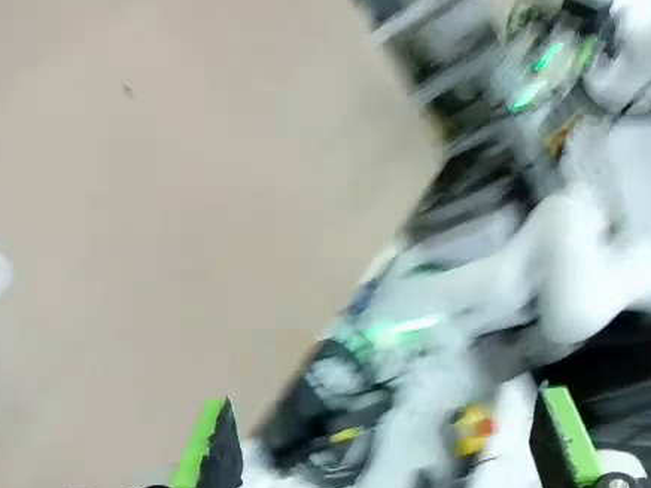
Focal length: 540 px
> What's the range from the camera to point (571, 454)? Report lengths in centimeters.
I'd estimate 10.1 cm.
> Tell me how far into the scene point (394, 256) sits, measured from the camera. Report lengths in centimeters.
Roughly 112.7 cm from the viewpoint.
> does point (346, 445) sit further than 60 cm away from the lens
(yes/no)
yes
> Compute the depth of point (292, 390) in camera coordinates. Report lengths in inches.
I'd say 29.2 in.
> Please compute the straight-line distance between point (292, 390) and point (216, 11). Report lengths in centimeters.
It's about 52.6 cm.
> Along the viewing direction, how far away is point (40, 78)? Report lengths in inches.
Roughly 17.6 in from the viewpoint.
